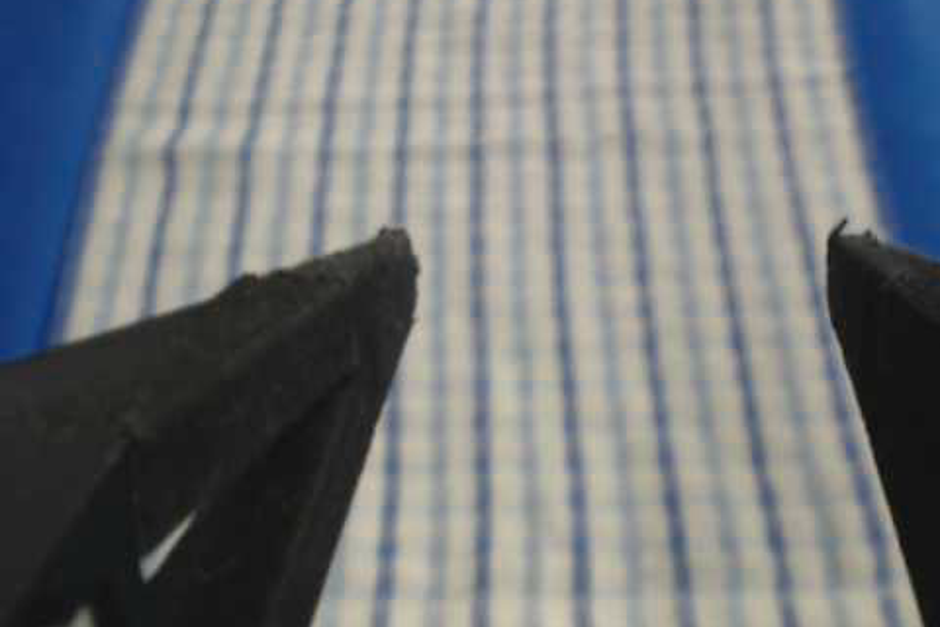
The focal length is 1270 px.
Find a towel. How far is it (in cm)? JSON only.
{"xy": [568, 144], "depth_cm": 42.5}
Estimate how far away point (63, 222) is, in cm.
40.3
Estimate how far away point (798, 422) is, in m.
0.361
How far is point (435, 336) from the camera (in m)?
0.381
